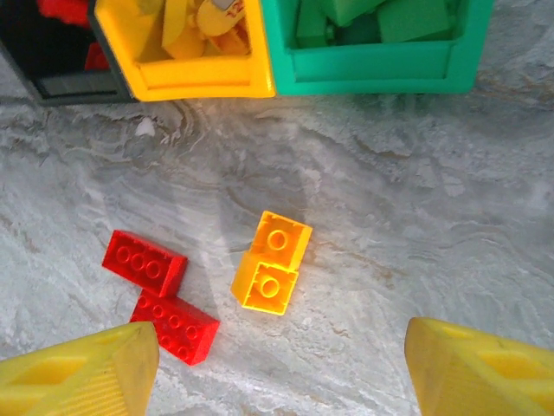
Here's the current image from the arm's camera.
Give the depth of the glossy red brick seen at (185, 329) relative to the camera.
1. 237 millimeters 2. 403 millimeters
1. 237 millimeters
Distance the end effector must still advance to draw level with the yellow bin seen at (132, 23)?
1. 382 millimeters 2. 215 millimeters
2. 215 millimeters
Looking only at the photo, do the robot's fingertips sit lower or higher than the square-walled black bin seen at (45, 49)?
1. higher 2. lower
2. lower
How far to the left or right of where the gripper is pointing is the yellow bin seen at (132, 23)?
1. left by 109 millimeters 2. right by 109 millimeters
1. left by 109 millimeters
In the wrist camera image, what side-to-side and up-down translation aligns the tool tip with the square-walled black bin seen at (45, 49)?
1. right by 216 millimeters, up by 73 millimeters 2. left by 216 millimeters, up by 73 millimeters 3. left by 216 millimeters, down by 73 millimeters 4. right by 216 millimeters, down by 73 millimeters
2. left by 216 millimeters, up by 73 millimeters
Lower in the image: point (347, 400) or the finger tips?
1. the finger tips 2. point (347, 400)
2. point (347, 400)
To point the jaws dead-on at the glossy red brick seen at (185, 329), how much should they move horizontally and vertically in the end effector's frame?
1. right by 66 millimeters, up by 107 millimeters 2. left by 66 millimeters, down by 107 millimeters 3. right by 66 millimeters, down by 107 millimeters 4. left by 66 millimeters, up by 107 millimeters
2. left by 66 millimeters, down by 107 millimeters
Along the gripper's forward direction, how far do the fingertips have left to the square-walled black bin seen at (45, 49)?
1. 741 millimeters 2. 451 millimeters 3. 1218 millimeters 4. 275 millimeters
4. 275 millimeters
